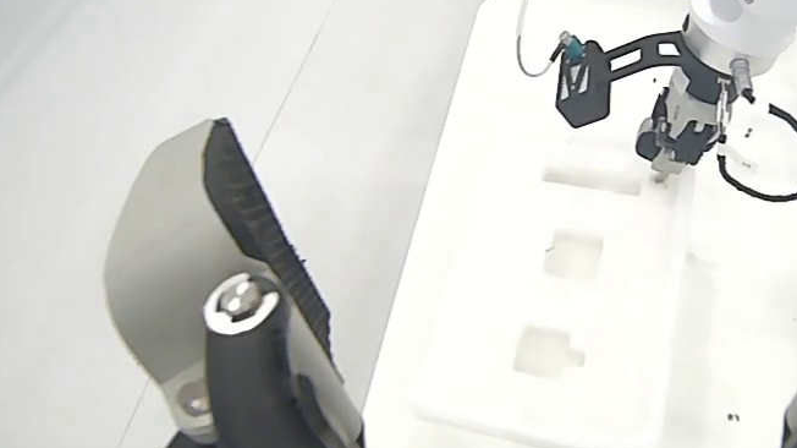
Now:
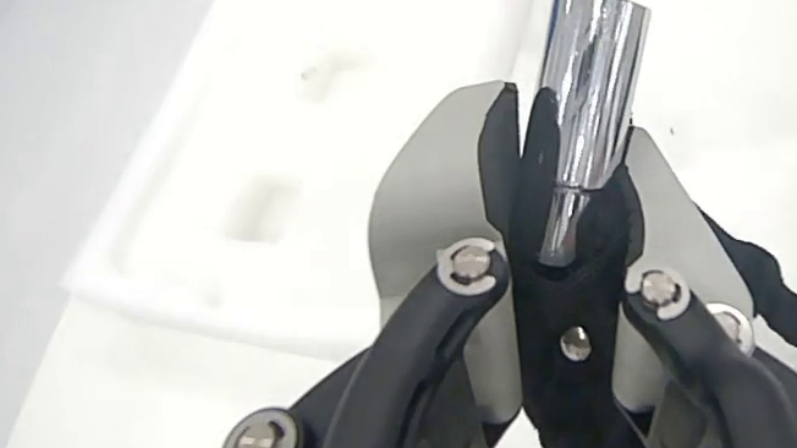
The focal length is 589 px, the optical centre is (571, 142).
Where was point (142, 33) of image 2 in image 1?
[196, 87]
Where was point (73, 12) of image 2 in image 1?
[121, 54]
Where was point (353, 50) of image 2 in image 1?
[580, 237]
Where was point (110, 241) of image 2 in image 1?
[422, 366]
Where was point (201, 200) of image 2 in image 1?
[488, 341]
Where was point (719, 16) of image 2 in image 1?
out of view
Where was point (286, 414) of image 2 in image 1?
on the gripper
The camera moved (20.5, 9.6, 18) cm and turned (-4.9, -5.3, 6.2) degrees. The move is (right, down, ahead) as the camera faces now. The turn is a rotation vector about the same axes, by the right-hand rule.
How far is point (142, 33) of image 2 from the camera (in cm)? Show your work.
Match in image 1: (196, 87)
Lens distortion: too large to triangulate
Estimated depth ≈ 144.2 cm
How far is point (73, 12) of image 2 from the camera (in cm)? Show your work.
Match in image 1: (121, 54)
Lens distortion: too large to triangulate
Estimated depth ≈ 155.6 cm
